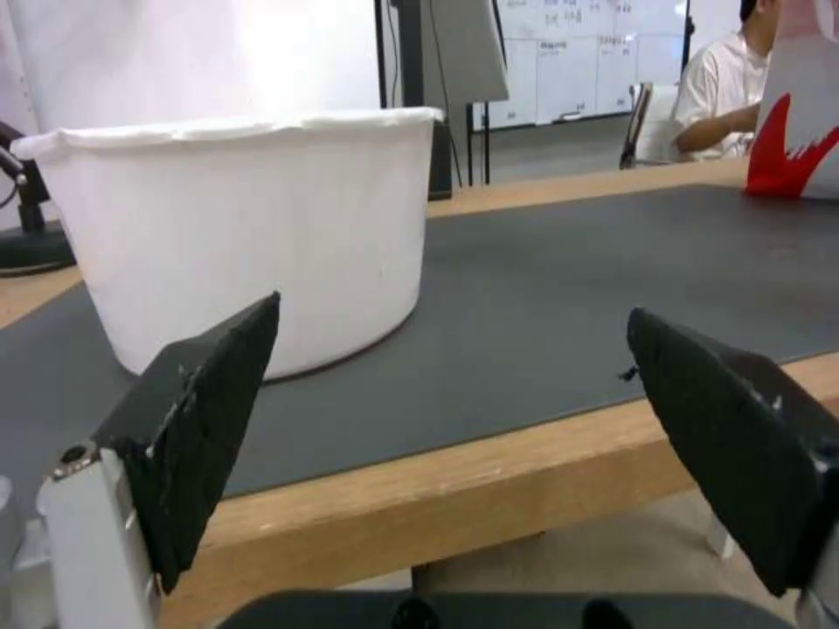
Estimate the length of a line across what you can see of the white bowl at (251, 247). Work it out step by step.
Real size ≈ 18.4 cm
Edge pixels: (77, 258), (423, 238)
Apparent size = √((423 - 77)² + (258 - 238)²) = 347 px
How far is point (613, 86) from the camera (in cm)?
283.4
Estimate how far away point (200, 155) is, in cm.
18.0
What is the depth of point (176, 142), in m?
0.18
